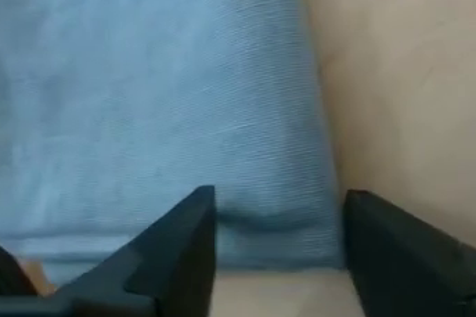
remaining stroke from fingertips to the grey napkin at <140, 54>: 34 mm
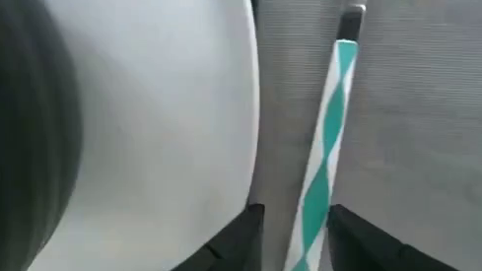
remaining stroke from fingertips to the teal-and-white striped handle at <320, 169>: 9 mm
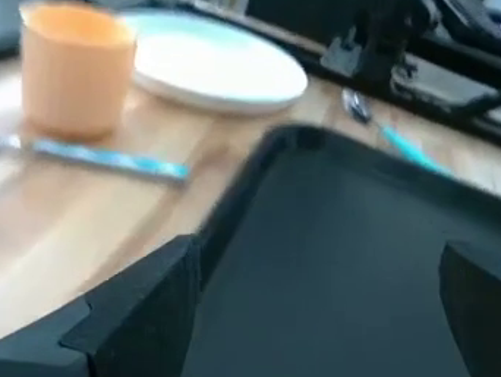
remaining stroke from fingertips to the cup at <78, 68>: 275 mm
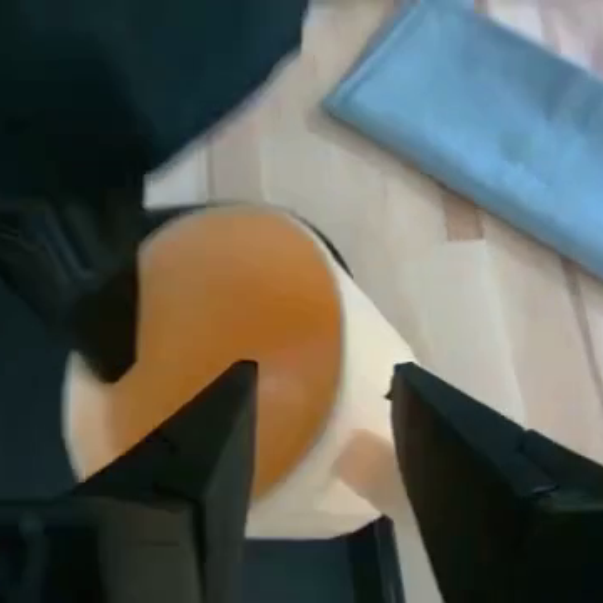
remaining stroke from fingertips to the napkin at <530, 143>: 268 mm
